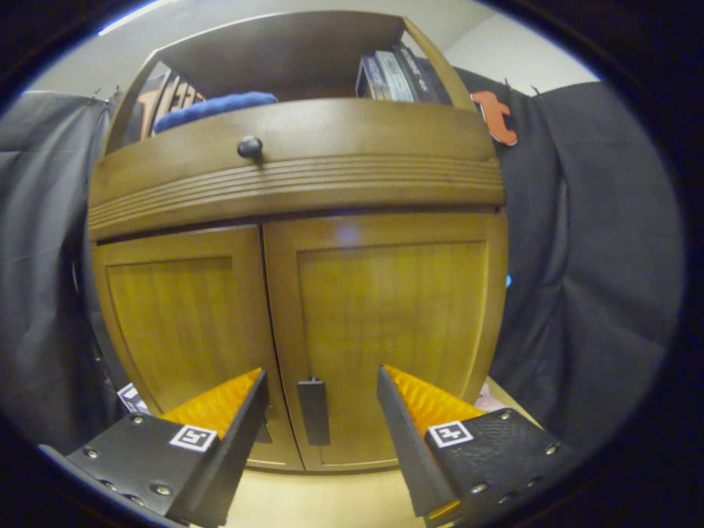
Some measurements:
How far away does the spot at (261, 136) sit from the point where this was shot? Use inches. Number only.
7.8

is the spot at (169, 287) closer than 4 inches to the camera
Reply YES or NO.
NO

Guess how far the spot at (408, 137) is from the lens. Use inches. Number only.
8.3

please estimate depth for the spot at (201, 188)
Use inches. Number only.
7.8

Looking at this photo, what's the depth of the spot at (350, 248)? Use inches. Number only.
8.9

Estimate how far the spot at (327, 229) lies from the spot at (169, 287) in the physical scene. Use inches. Number only.
7.4

Are the camera and the spot at (398, 134) separated by more than 20 inches? Reply YES or NO.
NO

Measure the spot at (350, 248) to the spot at (201, 188), straight line. Use inches. Number only.
6.5

